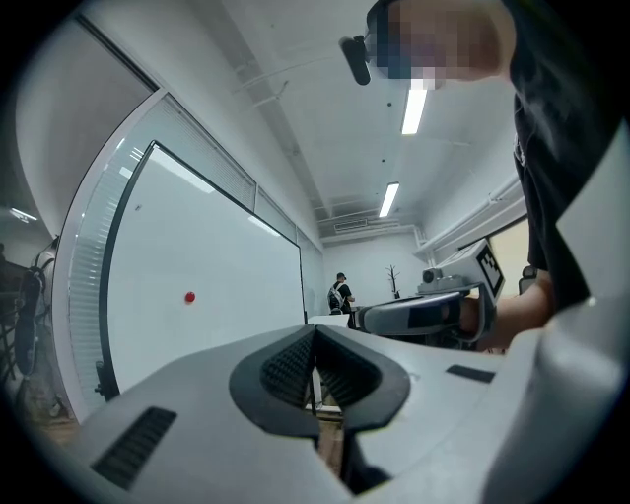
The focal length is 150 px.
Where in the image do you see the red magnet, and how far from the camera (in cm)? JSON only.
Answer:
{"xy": [189, 296], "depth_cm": 36.4}

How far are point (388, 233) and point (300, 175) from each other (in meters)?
3.006

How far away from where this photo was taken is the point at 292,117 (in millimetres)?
1673

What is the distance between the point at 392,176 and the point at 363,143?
3.618ft

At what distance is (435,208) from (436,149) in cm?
167.5

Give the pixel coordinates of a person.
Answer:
(338, 292)

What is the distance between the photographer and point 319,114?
1.648m

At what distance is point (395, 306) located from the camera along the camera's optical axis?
119 millimetres

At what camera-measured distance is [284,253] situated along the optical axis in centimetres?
107.9

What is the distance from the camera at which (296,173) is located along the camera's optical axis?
108.44 inches

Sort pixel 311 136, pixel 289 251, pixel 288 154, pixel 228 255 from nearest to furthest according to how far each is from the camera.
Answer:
pixel 228 255 → pixel 289 251 → pixel 311 136 → pixel 288 154

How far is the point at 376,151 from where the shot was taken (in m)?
2.266

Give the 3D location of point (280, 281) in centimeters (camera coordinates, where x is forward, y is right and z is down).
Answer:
(95.7, -22.8, 19.6)

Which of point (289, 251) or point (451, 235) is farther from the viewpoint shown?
point (451, 235)

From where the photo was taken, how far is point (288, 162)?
2.482 metres

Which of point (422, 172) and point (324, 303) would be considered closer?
point (422, 172)

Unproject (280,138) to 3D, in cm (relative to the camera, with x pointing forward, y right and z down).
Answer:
(201.2, -55.3, -181.7)

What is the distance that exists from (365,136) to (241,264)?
8.616 ft

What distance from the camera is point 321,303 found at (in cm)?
368.5
